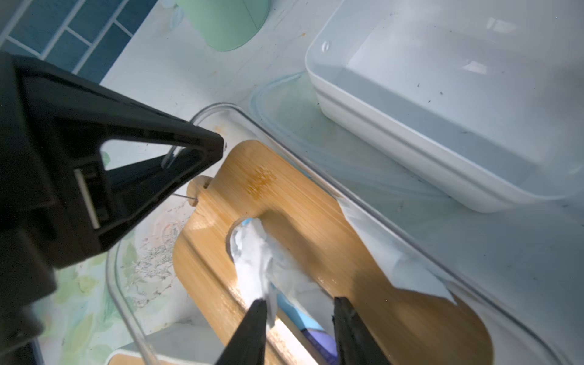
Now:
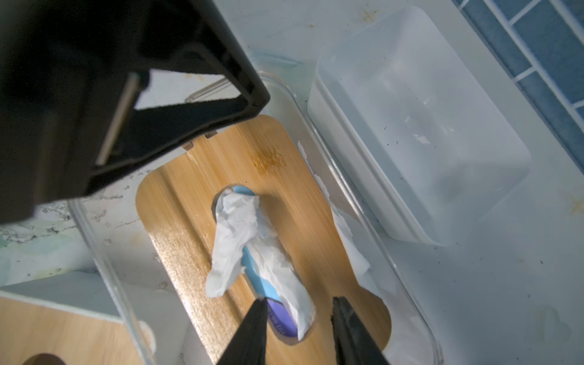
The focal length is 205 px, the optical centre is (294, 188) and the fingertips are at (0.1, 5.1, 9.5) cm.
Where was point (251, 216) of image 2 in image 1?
[257, 240]
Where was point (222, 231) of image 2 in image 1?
[242, 269]
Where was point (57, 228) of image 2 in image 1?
[159, 290]
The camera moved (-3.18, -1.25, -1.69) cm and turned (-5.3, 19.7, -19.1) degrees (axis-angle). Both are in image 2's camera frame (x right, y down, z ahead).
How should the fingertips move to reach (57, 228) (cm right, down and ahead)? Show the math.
In image 1: (159, 290)
Lens distortion: small
With the camera's turn undone = (159, 290) rotated by (5.3, -19.7, 19.1) degrees = (-7, 223)
Shift in x = -7 - 57 = -64 px
Pixels from centre = -7 - 294 = -301 px
Depth = (focal length · move right - pixels from centre · move ahead) / shift = (205 · (-3.18) - (-301) · (-1.69)) / (-64) = (-651.9 - 508.69) / (-64) = -1160.59 / (-64) = 18.1 cm
Right of the camera ≈ -21.0 cm
Down from the camera ≈ 3.2 cm
Offset = (right, down, depth) - fingertips = (-21.0, 3.2, 18.1) - (0.1, 5.1, 9.5) = (-21.1, -1.9, 8.6) cm
If I closed now, would that point be between the fingertips? no
